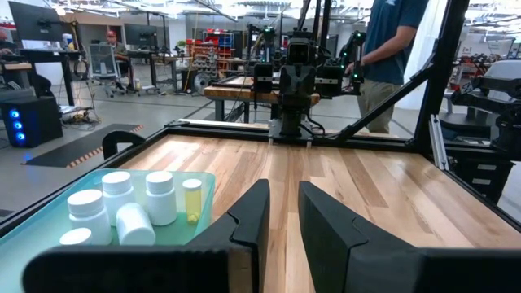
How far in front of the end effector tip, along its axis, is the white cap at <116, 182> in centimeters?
22.1 centimetres from the fingertips.
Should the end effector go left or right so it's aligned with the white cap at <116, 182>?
My answer: left.
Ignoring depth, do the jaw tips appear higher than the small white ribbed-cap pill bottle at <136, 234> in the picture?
Yes.
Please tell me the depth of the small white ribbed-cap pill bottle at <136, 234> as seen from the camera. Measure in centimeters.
31.6 centimetres, roughly.
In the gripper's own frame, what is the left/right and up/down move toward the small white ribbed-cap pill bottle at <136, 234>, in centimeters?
Shift 16.3 centimetres left and 14.9 centimetres down.
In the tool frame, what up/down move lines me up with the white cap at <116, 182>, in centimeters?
The gripper should go 10.9 centimetres down.
